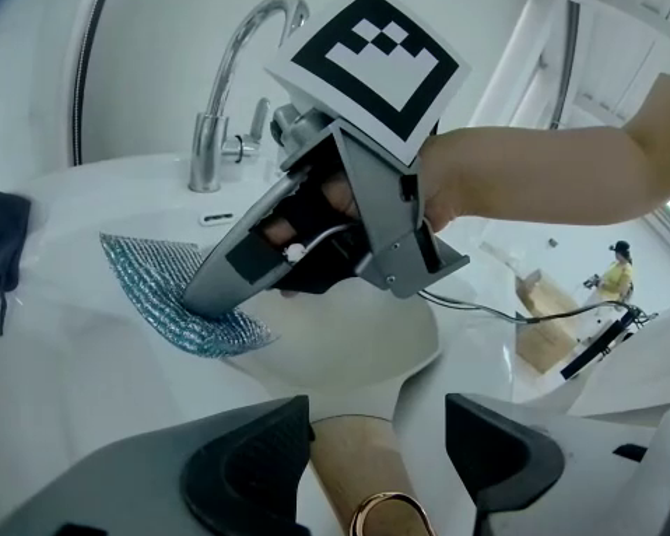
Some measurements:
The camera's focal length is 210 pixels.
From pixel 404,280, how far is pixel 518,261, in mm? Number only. 3768
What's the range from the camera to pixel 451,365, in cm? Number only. 17.0
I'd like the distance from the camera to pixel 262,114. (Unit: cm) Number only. 30.0
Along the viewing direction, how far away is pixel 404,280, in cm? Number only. 13.7
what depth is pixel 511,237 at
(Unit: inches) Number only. 103.4
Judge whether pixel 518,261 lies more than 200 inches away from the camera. No
